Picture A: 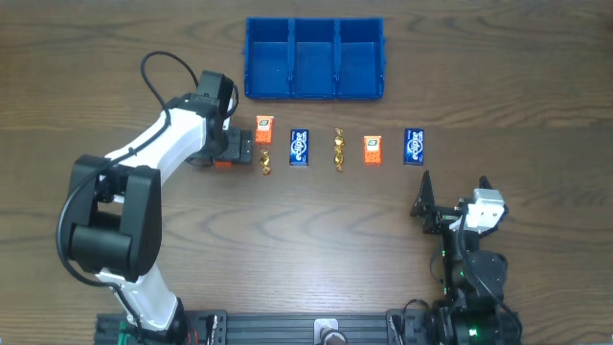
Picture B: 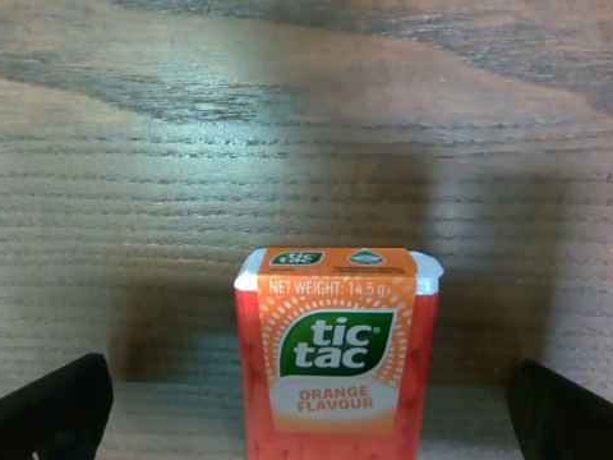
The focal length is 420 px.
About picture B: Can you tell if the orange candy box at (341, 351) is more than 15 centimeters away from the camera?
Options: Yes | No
No
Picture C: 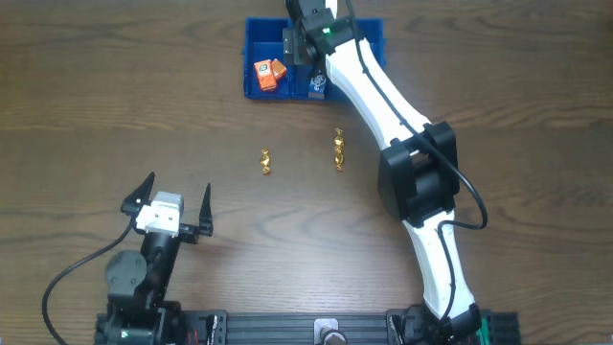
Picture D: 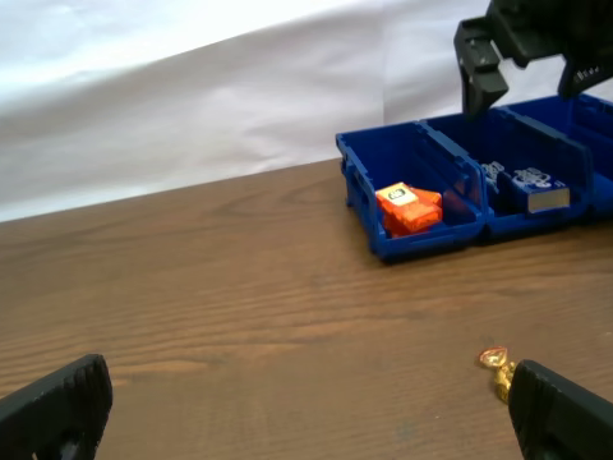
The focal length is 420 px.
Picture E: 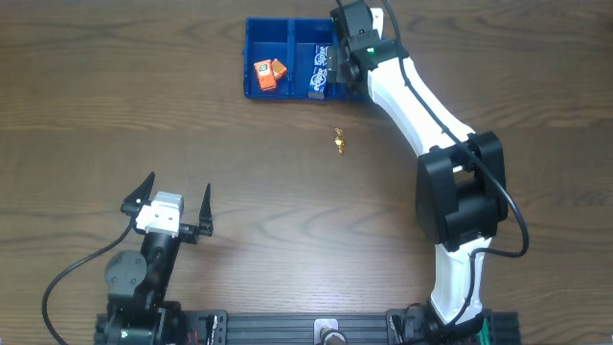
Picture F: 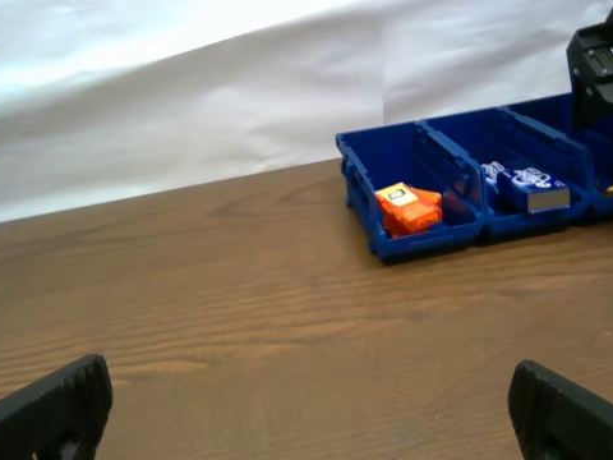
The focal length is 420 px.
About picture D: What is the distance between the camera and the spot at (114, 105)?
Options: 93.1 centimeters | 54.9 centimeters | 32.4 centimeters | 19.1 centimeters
54.9 centimeters
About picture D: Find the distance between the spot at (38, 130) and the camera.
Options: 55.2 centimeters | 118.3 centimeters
55.2 centimeters
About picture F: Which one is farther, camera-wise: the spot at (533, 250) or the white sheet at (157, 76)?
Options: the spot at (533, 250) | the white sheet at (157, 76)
the white sheet at (157, 76)
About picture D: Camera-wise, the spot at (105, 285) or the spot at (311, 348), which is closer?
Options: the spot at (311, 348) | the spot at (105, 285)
the spot at (311, 348)
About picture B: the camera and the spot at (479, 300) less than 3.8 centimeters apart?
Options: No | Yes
No
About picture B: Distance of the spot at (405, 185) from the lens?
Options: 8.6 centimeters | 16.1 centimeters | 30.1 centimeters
8.6 centimeters
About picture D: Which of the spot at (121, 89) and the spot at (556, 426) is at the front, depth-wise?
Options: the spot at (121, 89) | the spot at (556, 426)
the spot at (556, 426)
